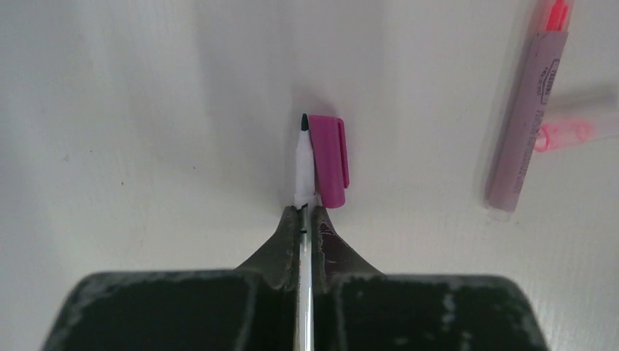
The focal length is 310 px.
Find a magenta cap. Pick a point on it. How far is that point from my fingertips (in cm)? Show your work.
Where the fingertips would meet: at (307, 214), depth ≈ 14.9 cm
Magenta cap: at (329, 161), depth ≈ 13.3 cm
Forward = object depth - fingertip depth = 13.3 - 14.9 = -1.6 cm
Right of the fingertips ≈ 0.9 cm
Down from the fingertips ≈ -2.4 cm
Distance = sqrt(forward^2 + right^2 + down^2) = sqrt((-1.6)^2 + 0.9^2 + (-2.4)^2) = 3.0 cm
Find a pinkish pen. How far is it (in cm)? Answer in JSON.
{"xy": [528, 124], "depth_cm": 13.4}
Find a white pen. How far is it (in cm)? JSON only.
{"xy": [301, 164], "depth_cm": 13.7}
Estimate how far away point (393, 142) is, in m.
0.139
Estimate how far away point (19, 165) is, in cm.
14.2
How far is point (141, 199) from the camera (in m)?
0.148
